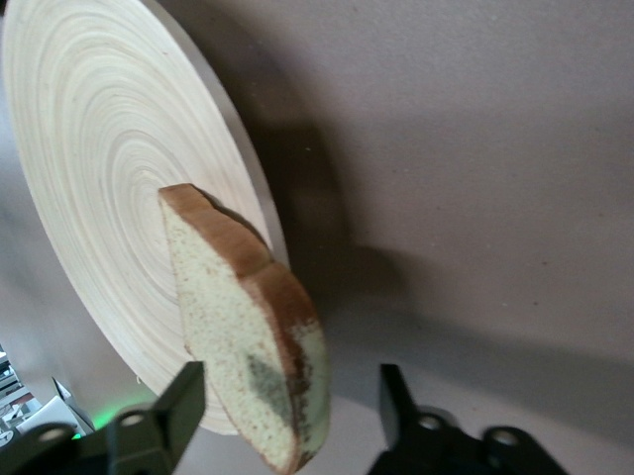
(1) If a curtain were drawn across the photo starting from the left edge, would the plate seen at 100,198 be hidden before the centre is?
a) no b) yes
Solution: b
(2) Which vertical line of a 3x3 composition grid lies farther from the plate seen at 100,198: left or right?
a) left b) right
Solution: b
